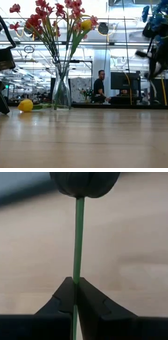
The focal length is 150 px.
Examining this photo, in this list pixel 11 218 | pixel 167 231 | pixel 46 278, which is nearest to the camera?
pixel 167 231

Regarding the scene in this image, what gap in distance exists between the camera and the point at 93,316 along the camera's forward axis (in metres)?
0.066

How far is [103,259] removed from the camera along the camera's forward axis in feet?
0.686

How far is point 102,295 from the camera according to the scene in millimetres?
77

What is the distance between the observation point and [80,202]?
0.290ft

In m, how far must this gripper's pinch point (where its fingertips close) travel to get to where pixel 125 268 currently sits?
0.109

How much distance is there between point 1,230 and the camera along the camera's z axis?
25.6cm

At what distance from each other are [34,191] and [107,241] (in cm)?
14.0

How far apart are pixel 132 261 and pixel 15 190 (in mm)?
211

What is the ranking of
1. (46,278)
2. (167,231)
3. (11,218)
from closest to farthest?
(167,231) < (46,278) < (11,218)

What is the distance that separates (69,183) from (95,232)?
13.6 centimetres

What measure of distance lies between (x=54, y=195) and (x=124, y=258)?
0.142m

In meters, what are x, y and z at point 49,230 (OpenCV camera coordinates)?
(-0.054, -0.040, 0.231)

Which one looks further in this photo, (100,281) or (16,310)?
(16,310)

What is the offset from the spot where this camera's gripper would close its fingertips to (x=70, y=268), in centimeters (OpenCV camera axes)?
(-1.5, 0.0, 11.1)

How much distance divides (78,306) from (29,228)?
189 mm

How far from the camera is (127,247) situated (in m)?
0.202

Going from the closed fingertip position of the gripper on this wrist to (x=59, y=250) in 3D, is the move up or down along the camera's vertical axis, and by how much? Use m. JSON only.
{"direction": "up", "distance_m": 0.027}

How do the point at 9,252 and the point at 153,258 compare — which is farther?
the point at 9,252

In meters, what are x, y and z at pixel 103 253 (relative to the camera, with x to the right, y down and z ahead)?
(0.025, -0.003, 0.209)

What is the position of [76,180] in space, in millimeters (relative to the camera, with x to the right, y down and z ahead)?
(-4, -39, 78)

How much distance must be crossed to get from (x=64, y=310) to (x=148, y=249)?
164 mm

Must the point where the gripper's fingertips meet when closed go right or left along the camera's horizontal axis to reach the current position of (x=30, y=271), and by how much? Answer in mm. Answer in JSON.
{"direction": "left", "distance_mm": 82}

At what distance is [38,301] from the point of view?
0.230 meters

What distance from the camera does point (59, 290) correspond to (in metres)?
0.080

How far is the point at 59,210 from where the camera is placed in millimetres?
228

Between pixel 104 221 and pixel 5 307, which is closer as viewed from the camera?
pixel 104 221
